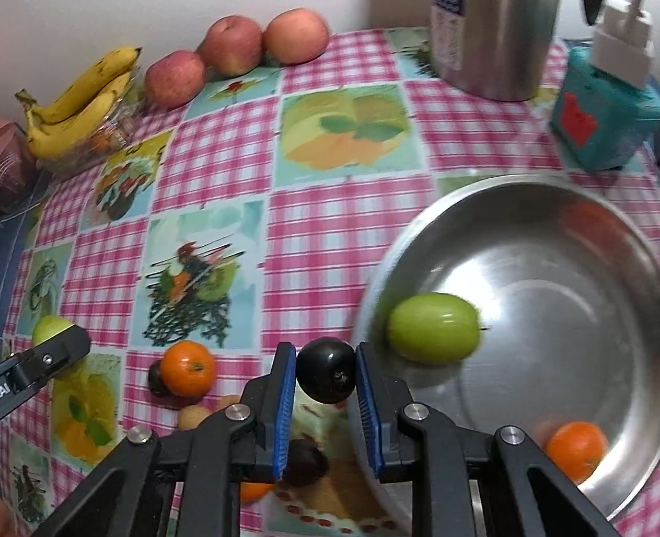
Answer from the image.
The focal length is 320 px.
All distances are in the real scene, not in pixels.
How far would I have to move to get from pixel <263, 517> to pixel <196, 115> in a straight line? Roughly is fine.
38 centimeters.
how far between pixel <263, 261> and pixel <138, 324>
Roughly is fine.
12 centimeters.
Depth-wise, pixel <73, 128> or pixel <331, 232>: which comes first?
Pixel <331, 232>.
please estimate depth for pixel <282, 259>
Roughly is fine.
22 centimeters.
